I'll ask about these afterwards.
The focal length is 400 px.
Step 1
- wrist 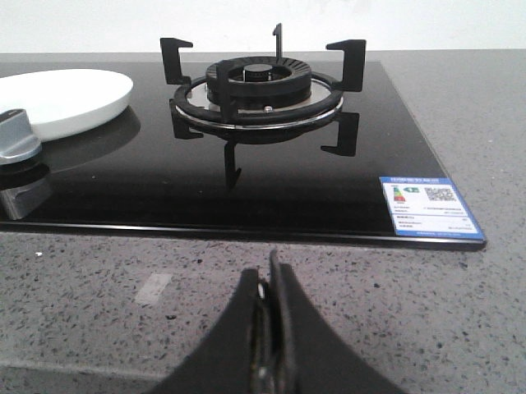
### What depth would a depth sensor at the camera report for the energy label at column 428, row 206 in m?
0.247

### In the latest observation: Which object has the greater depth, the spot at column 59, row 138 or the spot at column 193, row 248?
spot at column 59, row 138

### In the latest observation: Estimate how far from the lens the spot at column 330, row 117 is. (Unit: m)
0.385

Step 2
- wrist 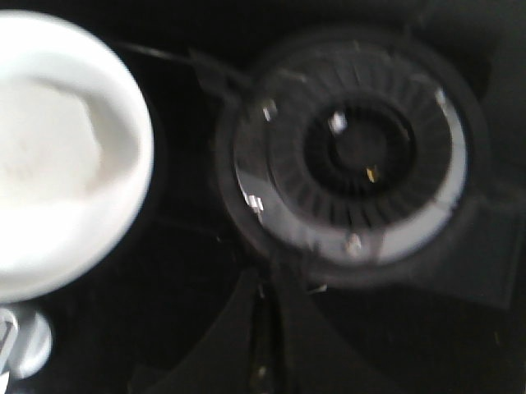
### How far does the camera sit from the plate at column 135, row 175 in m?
0.250

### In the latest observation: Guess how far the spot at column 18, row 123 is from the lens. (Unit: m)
0.256

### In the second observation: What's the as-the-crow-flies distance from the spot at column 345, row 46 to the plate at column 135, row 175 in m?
0.156

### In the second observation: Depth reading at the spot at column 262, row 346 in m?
0.082

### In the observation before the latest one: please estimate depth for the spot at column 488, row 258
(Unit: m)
0.215

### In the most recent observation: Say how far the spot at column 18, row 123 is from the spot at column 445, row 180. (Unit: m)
0.276

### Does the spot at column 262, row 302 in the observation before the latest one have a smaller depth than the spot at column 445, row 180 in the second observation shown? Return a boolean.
true

